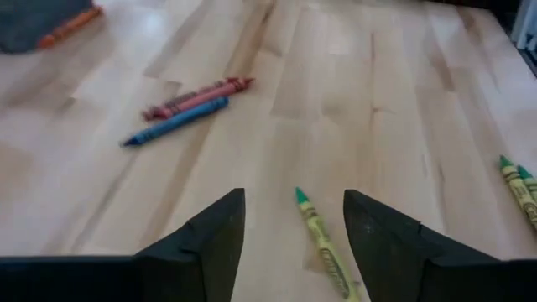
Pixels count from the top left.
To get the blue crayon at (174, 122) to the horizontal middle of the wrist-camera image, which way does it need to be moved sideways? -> right
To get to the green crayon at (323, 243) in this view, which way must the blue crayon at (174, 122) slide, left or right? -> right
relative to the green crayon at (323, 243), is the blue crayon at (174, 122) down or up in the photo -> up
